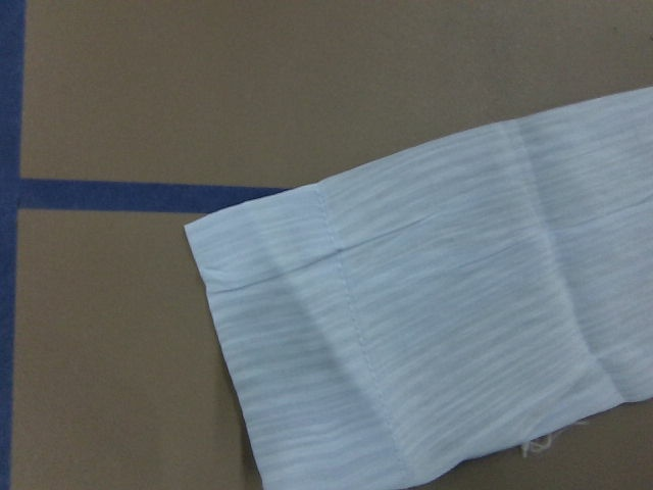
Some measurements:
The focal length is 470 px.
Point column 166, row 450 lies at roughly 15.4 cm from the camera.
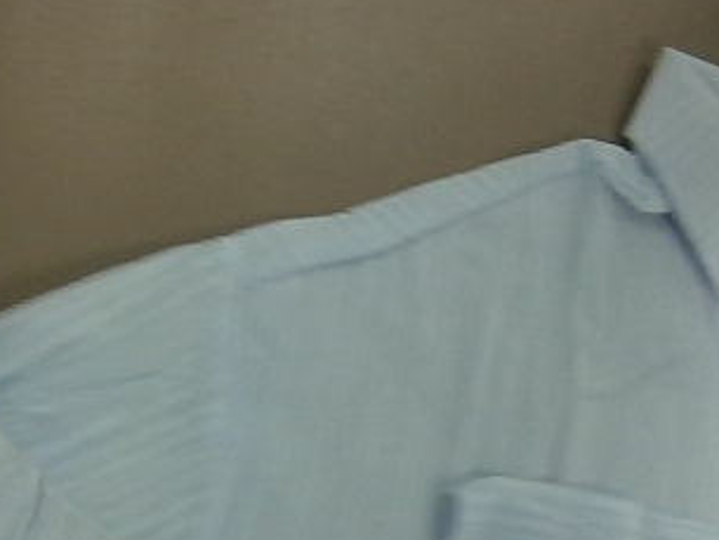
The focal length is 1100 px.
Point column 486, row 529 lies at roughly 33.5 cm from the camera.
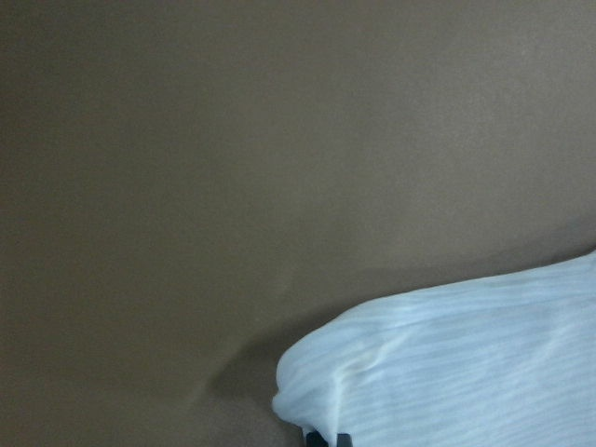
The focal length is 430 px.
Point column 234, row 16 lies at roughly 15.5 cm from the camera.
